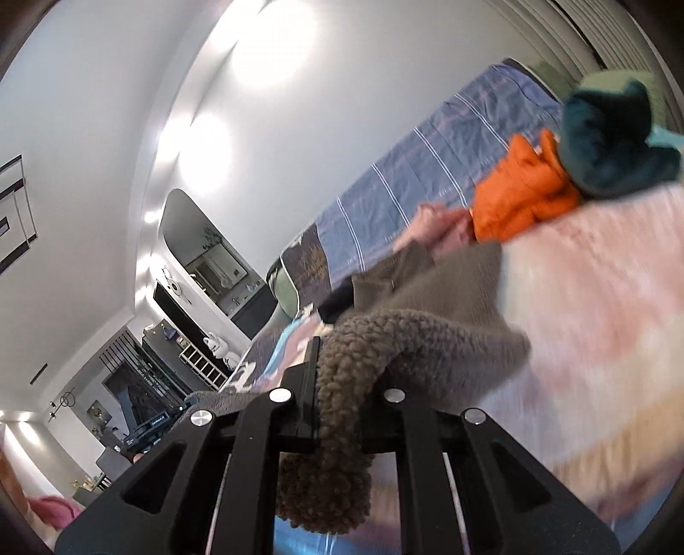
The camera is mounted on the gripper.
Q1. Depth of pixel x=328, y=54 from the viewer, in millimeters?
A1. 1137 mm

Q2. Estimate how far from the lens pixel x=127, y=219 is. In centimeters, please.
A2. 224.8 cm

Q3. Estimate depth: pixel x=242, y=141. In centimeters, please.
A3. 163.9 cm

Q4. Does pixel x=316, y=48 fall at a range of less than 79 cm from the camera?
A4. no

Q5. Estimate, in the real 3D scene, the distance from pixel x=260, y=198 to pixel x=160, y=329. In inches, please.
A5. 130.6 in

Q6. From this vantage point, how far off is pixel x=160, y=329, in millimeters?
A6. 3632 mm

